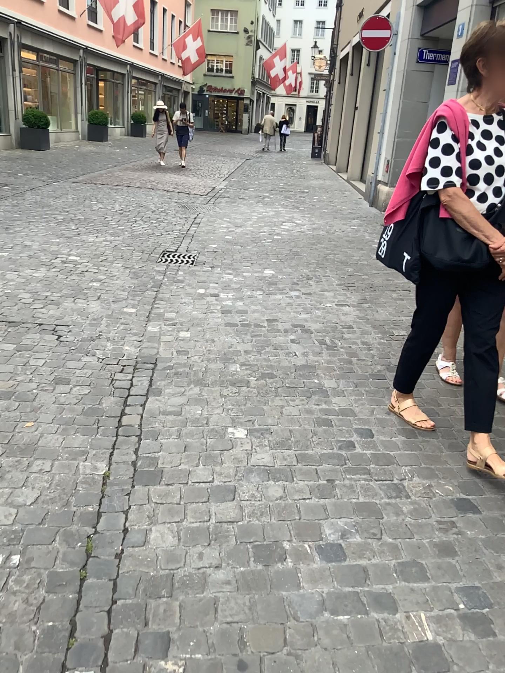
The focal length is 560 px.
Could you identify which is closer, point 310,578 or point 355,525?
point 310,578

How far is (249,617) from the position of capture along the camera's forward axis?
1582mm

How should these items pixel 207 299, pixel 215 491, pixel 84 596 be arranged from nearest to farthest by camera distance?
pixel 84 596 → pixel 215 491 → pixel 207 299

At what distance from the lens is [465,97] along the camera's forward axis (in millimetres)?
2195

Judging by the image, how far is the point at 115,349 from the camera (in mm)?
3377

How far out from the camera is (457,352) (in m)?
2.90

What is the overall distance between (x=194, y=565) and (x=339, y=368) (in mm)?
1753

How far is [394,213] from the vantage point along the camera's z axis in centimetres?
243

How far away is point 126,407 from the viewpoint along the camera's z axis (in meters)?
2.70

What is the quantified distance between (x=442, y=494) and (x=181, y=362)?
5.40 ft

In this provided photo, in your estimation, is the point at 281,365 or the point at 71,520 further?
the point at 281,365

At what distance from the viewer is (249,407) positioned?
277cm

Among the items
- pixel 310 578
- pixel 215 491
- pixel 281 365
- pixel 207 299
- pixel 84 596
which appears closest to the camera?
pixel 84 596

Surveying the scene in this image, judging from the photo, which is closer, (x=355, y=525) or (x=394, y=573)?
(x=394, y=573)

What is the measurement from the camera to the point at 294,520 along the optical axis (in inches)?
77.9

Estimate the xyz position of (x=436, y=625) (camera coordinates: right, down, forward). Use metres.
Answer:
(0.52, 0.84, 1.58)

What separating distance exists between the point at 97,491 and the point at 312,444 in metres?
0.94

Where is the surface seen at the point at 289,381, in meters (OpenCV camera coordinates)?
(0.21, 0.29, 3.08)

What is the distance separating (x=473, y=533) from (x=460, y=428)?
73 centimetres

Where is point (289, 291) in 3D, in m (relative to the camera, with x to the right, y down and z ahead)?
(0.31, -0.31, 4.65)

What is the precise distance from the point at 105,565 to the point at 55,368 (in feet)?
5.07

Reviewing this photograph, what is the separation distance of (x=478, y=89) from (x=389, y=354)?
1.76m

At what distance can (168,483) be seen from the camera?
84.6 inches
